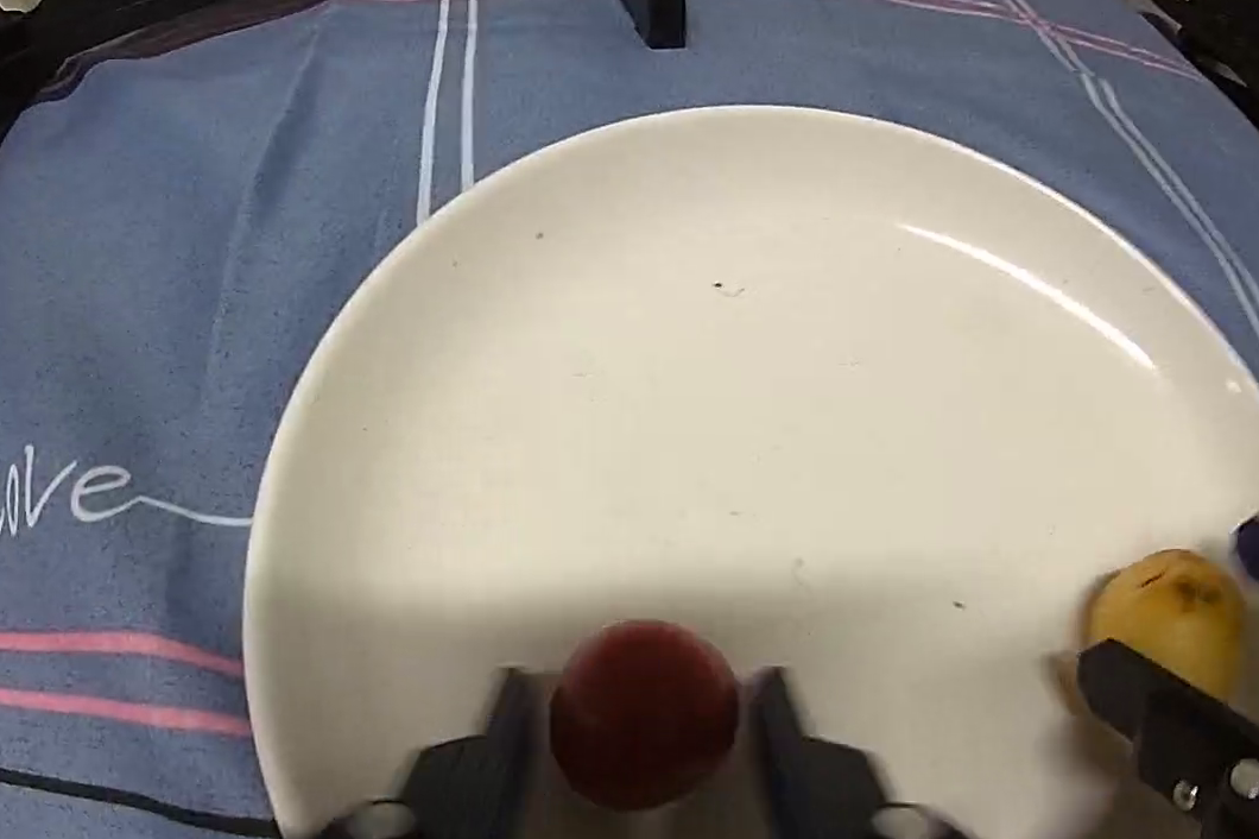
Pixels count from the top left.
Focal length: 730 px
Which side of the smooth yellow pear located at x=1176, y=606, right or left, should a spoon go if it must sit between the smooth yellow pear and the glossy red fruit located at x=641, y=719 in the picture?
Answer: left
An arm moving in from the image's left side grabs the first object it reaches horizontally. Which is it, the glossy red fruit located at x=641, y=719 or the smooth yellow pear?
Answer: the glossy red fruit
